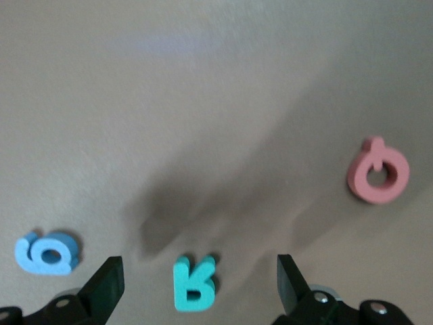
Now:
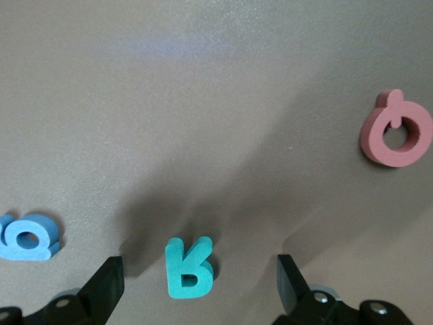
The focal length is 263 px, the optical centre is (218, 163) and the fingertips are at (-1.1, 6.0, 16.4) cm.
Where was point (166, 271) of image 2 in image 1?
[173, 286]
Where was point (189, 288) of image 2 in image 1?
[193, 302]
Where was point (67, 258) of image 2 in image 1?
[85, 272]
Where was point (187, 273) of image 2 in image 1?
[192, 289]
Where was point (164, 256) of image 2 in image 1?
[172, 273]
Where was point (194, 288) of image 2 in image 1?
[198, 303]
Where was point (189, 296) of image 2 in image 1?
[193, 309]
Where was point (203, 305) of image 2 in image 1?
[205, 317]
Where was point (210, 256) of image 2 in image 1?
[213, 274]
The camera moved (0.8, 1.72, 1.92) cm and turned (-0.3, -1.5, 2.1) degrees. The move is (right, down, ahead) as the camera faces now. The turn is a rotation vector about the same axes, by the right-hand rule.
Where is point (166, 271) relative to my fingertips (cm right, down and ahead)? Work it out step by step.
Match in image 1: (173, 286)
Lens distortion: small
With the camera's turn undone = (173, 286) rotated by (0.3, 1.5, -2.1) degrees = (185, 285)
Disparity in x = 185 - 166 = 19 px
Pixels from centre = 185 - 218 = -33 px
Depth = (focal length × move right - pixels from centre × move ahead) / disparity = (263 × 0.8 - (-33) × 1.92) / 19 = (210.4 - (-63.36)) / 19 = 273.76 / 19 = 14.4 cm
Right of the camera = (x - centre x) × depth / focal length = (166 - 218) × 14.4 / 263 = -2.8 cm
Down from the camera = (y - centre y) × depth / focal length = (271 - 163) × 14.4 / 263 = 5.9 cm
From the fingertips = (right, down, depth) - fingertips = (-2.8, 5.9, 14.4) - (-1.1, 6.0, 16.4) = (-1.7, -0.1, -2.0) cm
Between the fingers? yes
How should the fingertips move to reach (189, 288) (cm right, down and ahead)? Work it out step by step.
Match in image 1: (193, 302)
Lens distortion: small
With the camera's turn undone = (193, 302) rotated by (0.3, 1.5, -2.1) degrees = (205, 301)
Disparity in x = 205 - 189 = 16 px
Pixels from centre = 205 - 218 = -13 px
Depth = (focal length × move right - pixels from centre × move ahead) / disparity = (263 × 0.8 - (-13) × 1.92) / 16 = (210.4 - (-24.96)) / 16 = 235.36 / 16 = 14.7 cm
Right of the camera = (x - centre x) × depth / focal length = (189 - 218) × 14.7 / 263 = -1.6 cm
Down from the camera = (y - centre y) × depth / focal length = (288 - 163) × 14.7 / 263 = 7.0 cm
From the fingertips = (right, down, depth) - fingertips = (-1.6, 7.0, 14.7) - (-1.1, 6.0, 16.4) = (-0.5, 1.0, -1.7) cm
Between the fingers? yes
